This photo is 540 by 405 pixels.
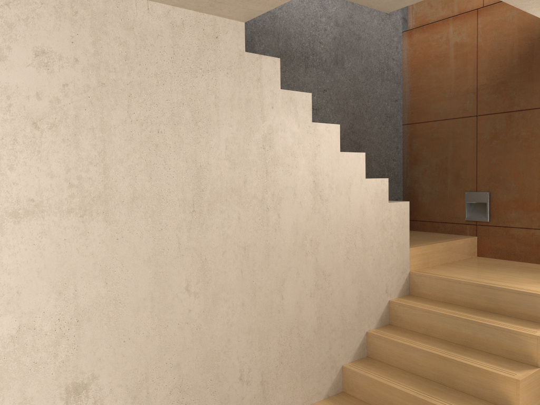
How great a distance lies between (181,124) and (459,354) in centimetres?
213

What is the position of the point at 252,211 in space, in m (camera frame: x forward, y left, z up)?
(2.67, 0.10, -0.05)

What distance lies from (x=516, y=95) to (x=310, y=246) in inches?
91.5

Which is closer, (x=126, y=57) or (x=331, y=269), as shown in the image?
(x=126, y=57)

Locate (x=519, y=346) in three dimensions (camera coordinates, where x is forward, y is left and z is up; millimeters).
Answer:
(2721, -1450, -839)

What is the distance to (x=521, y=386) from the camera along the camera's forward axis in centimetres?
249

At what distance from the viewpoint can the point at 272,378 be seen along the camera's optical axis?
2.80m

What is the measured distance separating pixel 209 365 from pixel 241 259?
59 centimetres

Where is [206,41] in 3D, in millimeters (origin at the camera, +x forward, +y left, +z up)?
(2458, 331, 847)

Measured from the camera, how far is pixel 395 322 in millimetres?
3418

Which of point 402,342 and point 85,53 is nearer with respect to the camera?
point 85,53

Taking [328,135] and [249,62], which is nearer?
[249,62]

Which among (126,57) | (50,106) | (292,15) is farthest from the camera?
(292,15)

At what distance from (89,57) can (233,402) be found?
1950mm

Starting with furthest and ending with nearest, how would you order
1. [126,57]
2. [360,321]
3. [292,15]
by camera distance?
[292,15]
[360,321]
[126,57]

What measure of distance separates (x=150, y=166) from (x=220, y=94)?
57 centimetres

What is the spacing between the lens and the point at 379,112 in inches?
179

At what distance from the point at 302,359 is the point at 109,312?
1303mm

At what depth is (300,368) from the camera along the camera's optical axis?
293 cm

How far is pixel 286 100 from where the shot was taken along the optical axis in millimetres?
2798

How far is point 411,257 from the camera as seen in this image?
11.8 ft

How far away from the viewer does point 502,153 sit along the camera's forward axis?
3.99 m

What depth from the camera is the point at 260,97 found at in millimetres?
2684
